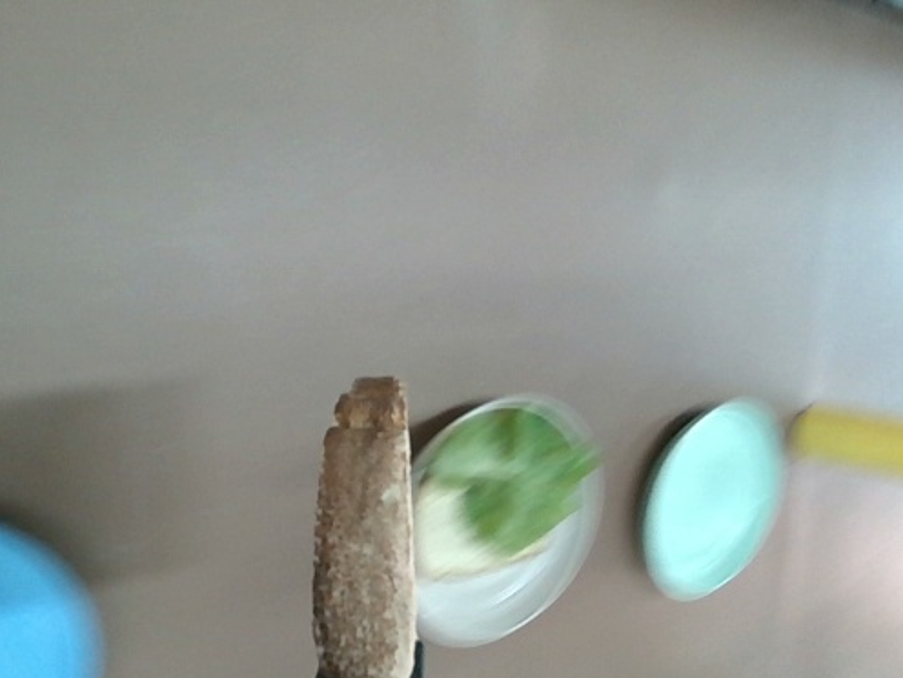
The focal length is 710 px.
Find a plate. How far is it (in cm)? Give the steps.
Position in the image: (718, 480)
Endpoints: (688, 598), (737, 400)
Size in pixels = √((737 - 688)² + (598 - 400)²) = 204 px
Actual size ≈ 21.3 cm
Depth = focal length × actual size / size in pixels = 710 × 21.3 / 204 = 74.1 cm
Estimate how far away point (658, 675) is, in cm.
75.8
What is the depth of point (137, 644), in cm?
44.9
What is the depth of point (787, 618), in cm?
88.4
